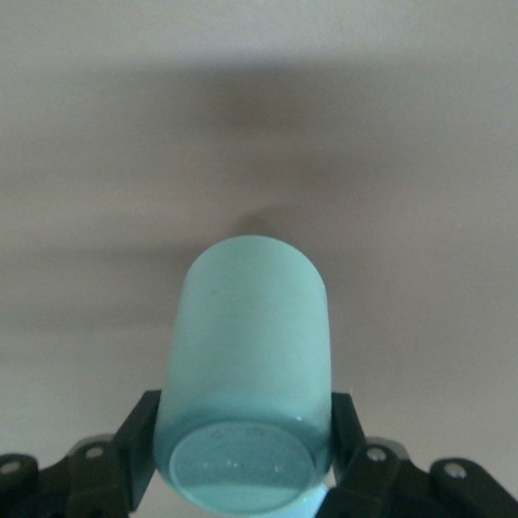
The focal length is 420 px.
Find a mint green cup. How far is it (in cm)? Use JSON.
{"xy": [243, 439], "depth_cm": 11.7}
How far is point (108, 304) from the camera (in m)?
0.28
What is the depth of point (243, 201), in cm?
24.4
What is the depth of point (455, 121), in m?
0.22
